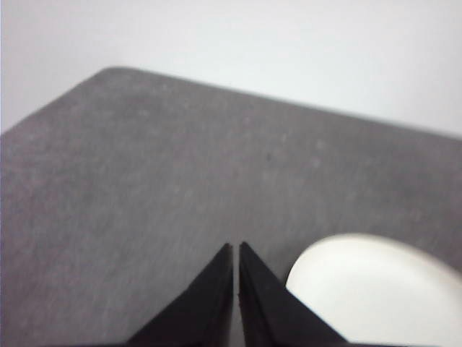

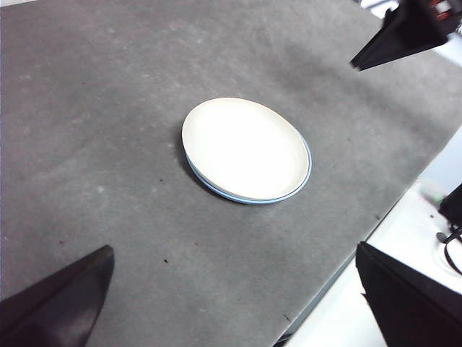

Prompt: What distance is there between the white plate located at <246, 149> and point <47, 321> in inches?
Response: 17.7 inches

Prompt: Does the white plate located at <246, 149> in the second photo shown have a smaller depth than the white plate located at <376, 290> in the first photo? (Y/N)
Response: N

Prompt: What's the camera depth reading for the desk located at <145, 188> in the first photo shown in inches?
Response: 14.9 inches

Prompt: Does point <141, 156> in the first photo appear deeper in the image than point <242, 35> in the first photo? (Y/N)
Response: N

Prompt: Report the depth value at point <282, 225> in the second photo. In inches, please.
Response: 18.3 inches

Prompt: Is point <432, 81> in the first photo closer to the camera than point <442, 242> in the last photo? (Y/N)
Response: N

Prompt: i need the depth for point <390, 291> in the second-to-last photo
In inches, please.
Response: 12.6 inches

